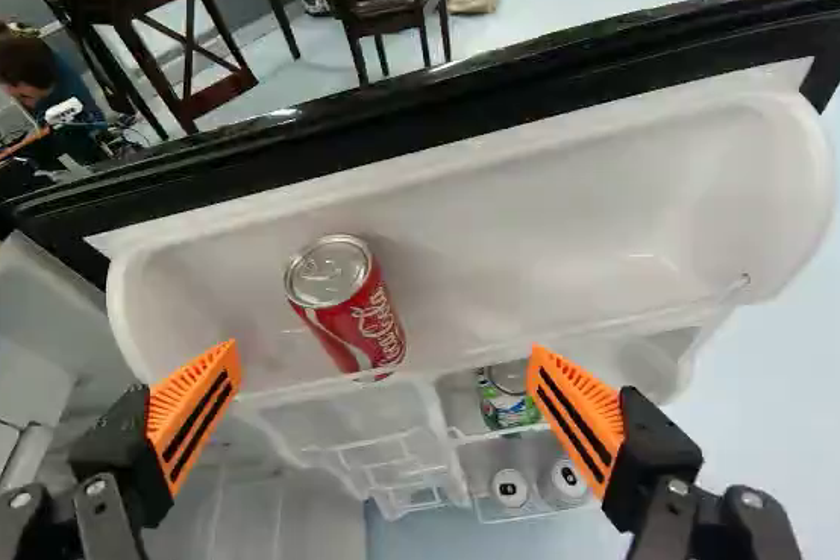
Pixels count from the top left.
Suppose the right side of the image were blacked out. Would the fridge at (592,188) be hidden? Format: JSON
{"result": "yes"}
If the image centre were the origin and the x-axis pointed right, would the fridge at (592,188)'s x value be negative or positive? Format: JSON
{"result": "positive"}
